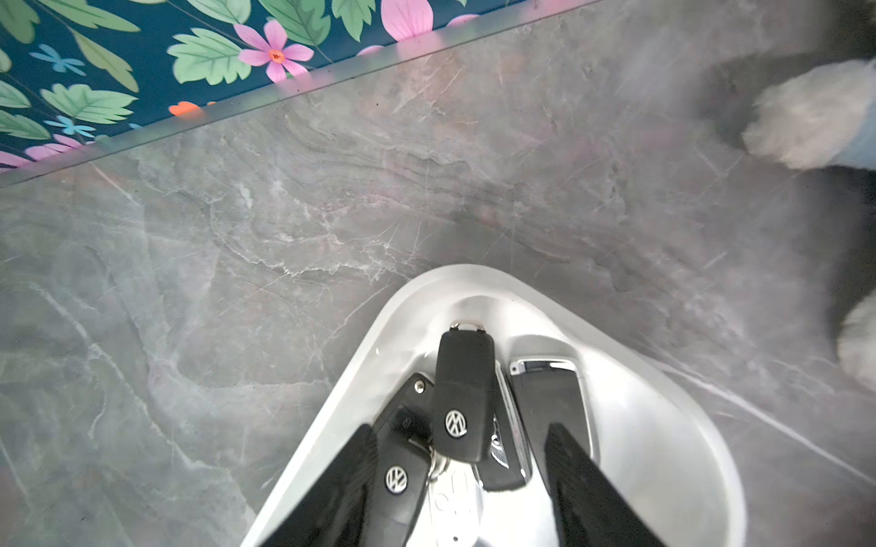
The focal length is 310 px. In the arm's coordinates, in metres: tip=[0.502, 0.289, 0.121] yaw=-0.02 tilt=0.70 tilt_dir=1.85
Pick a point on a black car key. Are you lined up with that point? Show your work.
Black car key: pixel (463, 399)
Spot straight below the gripper: (482, 396)
Gap right in the image ≈ -0.010 m
Gap up in the image ≈ -0.002 m
Image right, in the arm's axes = (cos(yaw), sin(yaw)) = (cos(-0.02), sin(-0.02)) = (1.000, -0.020)
Image up, in the arm's axes = (-sin(yaw), cos(yaw)) = (0.020, 1.000)
Move = gap right * image right + gap up * image up = -0.010 * (1.000, -0.020) + (-0.002) * (0.020, 1.000) = (-0.010, -0.002) m
Goal = tip + move = (0.502, 0.289) + (-0.010, -0.002) = (0.492, 0.287) m
Distance to move = sqrt((-0.010)^2 + (-0.002)^2) = 0.010 m
Lined up (within 0.02 m)? 0.010 < 0.02, so yes
